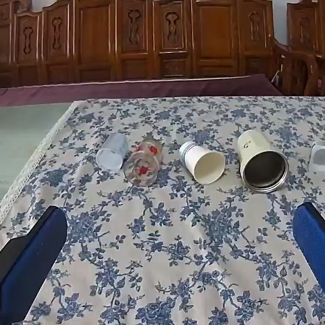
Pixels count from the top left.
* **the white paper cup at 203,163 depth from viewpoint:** 52.8 centimeters
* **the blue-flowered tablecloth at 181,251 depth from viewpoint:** 39.4 centimeters
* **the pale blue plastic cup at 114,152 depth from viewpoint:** 58.0 centimeters
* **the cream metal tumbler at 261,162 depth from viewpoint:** 51.8 centimeters
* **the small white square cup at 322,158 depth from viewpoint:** 55.1 centimeters
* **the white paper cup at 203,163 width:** 6.5 centimeters
